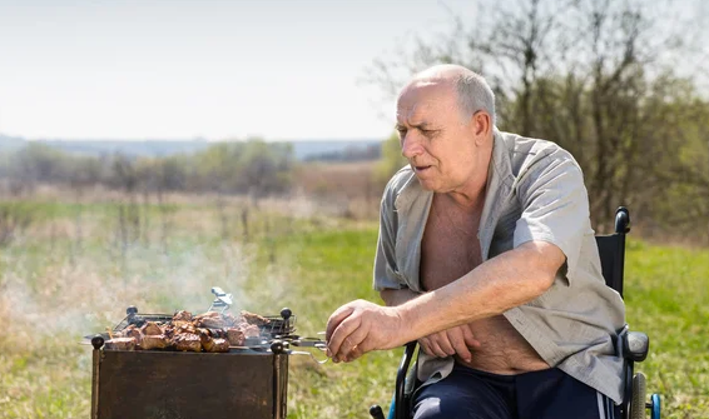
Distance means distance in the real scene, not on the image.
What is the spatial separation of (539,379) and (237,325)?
92cm

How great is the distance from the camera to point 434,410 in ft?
8.06

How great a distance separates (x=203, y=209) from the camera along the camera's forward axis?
18.3 m

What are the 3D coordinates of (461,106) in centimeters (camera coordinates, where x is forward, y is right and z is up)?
(254, 31, 30)

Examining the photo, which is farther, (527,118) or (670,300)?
(527,118)

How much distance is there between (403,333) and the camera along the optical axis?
232 centimetres

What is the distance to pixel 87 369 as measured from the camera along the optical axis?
18.6 ft

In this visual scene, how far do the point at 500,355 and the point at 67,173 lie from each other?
15.9 m

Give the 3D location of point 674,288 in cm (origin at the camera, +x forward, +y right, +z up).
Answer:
(915, 334, -82)

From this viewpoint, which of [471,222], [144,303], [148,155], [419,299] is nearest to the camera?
[419,299]

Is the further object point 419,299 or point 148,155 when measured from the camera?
point 148,155

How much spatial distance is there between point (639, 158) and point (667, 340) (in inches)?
369

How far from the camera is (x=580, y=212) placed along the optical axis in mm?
2488

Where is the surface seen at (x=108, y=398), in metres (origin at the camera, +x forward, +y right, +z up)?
(2.31, -0.65, -0.50)

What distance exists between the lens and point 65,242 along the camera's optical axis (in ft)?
42.0

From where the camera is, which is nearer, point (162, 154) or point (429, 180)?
point (429, 180)

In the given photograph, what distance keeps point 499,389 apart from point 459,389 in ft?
0.54

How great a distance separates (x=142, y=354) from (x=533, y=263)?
3.46 feet

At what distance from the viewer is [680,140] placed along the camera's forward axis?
1559 cm

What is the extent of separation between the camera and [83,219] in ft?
47.0

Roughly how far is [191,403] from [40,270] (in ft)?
21.7

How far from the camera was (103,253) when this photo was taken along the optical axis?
10.5 m

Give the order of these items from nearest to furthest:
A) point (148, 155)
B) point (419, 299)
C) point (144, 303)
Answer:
point (419, 299) → point (144, 303) → point (148, 155)
